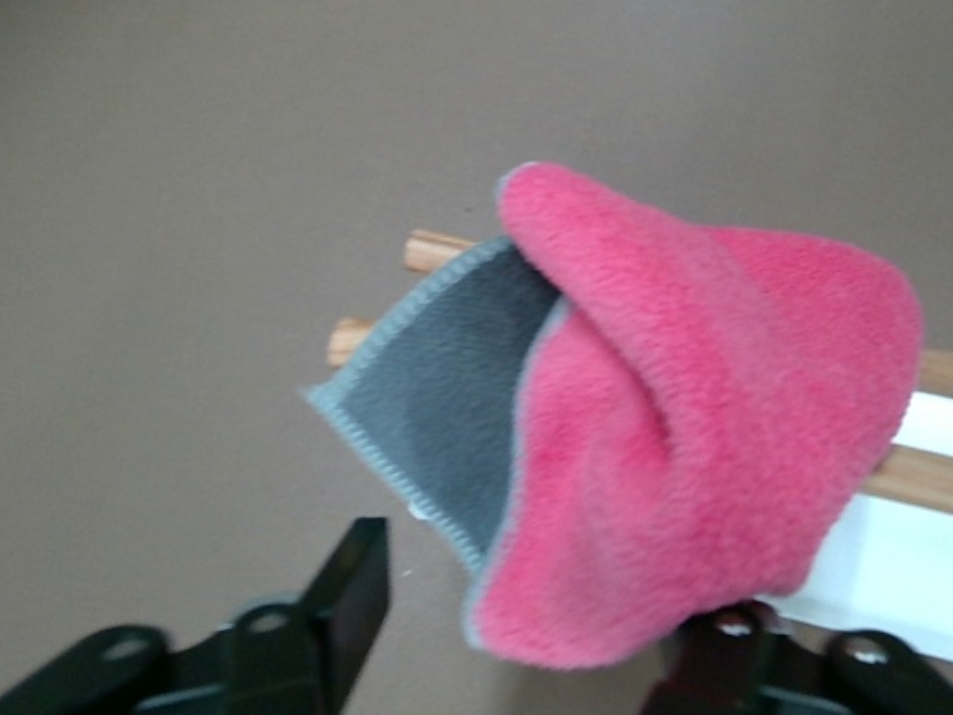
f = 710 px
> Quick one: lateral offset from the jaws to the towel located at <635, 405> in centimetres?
right: 2.3 cm
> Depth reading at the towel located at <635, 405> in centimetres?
approx. 13.2 cm
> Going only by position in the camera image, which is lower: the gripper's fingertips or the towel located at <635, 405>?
the gripper's fingertips
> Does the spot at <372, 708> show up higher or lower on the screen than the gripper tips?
lower
